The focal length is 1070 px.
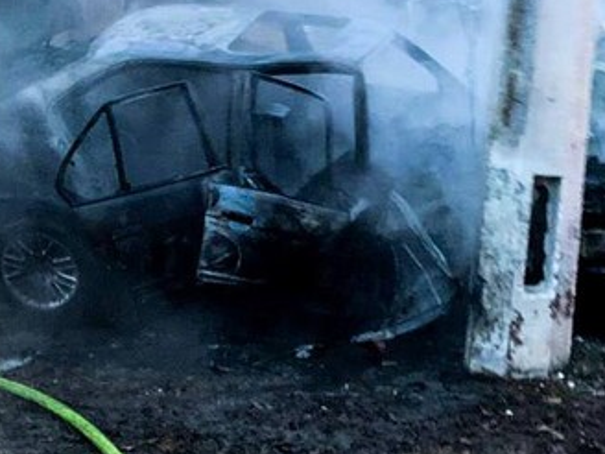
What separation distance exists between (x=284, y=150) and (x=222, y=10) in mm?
1628

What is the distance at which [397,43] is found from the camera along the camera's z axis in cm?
638

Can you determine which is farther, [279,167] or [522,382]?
[279,167]

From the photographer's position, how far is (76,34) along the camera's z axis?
9282 mm

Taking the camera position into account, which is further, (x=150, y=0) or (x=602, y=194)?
(x=150, y=0)

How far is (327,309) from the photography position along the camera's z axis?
5.27 m

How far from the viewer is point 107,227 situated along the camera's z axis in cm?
540

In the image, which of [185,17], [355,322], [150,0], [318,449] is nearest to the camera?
[318,449]

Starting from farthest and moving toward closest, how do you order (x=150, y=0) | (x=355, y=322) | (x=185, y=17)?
(x=150, y=0) → (x=185, y=17) → (x=355, y=322)

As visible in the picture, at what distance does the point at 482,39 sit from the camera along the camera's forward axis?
279 inches

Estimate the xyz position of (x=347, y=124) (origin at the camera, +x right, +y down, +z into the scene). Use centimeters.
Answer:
(23, -54, 567)

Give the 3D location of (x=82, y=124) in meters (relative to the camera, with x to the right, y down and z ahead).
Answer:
(-1.21, -0.56, 5.78)

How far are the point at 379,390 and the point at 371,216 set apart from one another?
2.91 ft

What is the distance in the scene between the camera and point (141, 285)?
18.0 ft

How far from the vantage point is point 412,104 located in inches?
236

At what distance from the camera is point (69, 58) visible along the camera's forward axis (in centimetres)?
693

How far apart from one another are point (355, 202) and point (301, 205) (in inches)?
13.5

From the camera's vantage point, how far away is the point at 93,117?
17.5 feet

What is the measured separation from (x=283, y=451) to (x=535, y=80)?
1.80 meters

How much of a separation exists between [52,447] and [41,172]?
7.12 feet

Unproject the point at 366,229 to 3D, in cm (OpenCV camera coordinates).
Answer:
(29, 1, 510)

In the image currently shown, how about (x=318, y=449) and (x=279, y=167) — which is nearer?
(x=318, y=449)

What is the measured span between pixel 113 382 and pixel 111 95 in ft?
5.95
